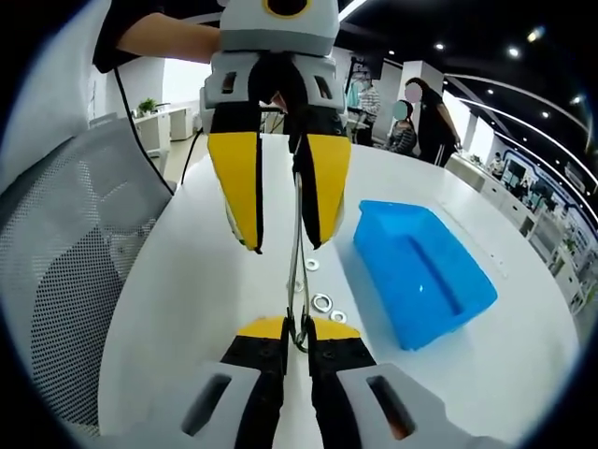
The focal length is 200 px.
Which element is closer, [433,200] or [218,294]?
[218,294]

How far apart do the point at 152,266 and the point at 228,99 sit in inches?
7.12

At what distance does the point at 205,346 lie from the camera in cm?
11.7

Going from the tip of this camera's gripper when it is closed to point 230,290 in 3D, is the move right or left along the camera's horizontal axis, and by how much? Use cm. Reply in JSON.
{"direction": "left", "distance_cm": 6.7}

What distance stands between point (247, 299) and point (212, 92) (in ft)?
0.510

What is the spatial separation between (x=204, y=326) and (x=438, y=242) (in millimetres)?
282

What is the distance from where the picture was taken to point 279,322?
0.100 meters

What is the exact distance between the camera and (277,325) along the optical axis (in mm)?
97

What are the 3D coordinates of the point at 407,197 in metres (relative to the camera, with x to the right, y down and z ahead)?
(0.243, -0.070, 0.396)

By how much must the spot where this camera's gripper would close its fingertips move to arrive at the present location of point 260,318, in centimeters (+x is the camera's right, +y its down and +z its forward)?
(-3.6, 1.1, 2.1)

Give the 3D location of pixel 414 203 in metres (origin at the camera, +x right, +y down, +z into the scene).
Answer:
(0.250, -0.055, 0.379)

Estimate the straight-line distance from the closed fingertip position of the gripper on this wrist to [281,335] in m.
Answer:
0.042

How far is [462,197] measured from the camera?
0.519 meters

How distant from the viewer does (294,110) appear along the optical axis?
86 millimetres

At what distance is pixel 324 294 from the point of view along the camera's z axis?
0.175 m

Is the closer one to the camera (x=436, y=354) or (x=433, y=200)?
(x=436, y=354)

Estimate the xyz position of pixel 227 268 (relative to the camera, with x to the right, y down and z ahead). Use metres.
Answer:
(-0.072, 0.040, 0.182)

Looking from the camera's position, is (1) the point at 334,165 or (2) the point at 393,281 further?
(2) the point at 393,281

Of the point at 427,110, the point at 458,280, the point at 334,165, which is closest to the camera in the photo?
the point at 334,165

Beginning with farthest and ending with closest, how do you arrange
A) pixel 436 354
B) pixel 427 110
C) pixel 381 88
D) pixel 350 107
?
pixel 381 88 > pixel 350 107 > pixel 427 110 > pixel 436 354

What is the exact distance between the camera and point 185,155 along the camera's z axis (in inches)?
101.39

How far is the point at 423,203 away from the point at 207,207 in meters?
0.439

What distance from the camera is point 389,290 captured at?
0.535 ft

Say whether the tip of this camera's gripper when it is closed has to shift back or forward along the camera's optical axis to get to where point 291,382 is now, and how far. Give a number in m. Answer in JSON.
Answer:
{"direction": "back", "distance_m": 0.018}

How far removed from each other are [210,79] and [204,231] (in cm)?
17.9

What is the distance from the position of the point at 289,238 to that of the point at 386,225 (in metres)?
0.128

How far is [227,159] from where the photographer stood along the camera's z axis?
0.069 meters
